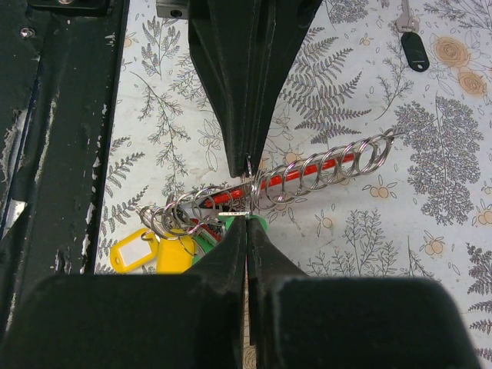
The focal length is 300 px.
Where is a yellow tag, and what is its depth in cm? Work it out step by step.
Location: (134, 251)
Edges: (126, 238), (141, 265)
Span in the image = √((141 − 126)² + (265 − 238)²) = 31 px
Actual span ≈ 2.2 cm
Distance = focal length × actual span / span in the image = 300 × 2.2 / 31 = 21.3 cm
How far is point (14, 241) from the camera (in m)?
0.22
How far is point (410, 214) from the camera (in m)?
0.25
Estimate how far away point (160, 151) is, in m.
0.25
